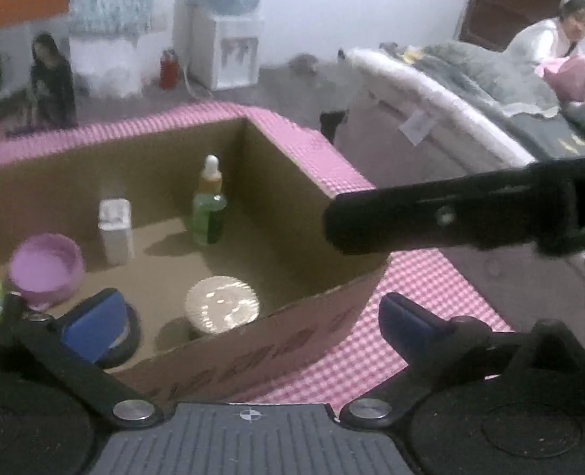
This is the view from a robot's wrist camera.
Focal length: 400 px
Which one is deeper in the image, the gold-lidded jar located at <222, 311> or the open cardboard box located at <166, 170>?

The open cardboard box.

Work out how far the green dropper bottle located at <210, 213> is from the camera's viewpoint. In millimeters, please.

366 mm.

Taking the purple lid located at <47, 271> as the closer one, how much farther is the person located at <559, 37>? In millimeters, please.

993 mm.

Tell me how far into the scene the white charger located at <116, 226> sits, measured from the camera. In millimeters, please.

328 mm.

What's farther from the viewpoint: the point at <293, 421> or the point at <253, 138>?

The point at <253, 138>.

Measure the white charger located at <116, 226> to the gold-lidded jar located at <222, 311>, straight line. In millimeters, please.

127 mm.

How far into the scene is the point at <156, 233>, counting from the camera? In millimeters, please.

389 mm.

What's the depth of the point at <336, 24> in this frame? In millimeters, please.

1970 mm.

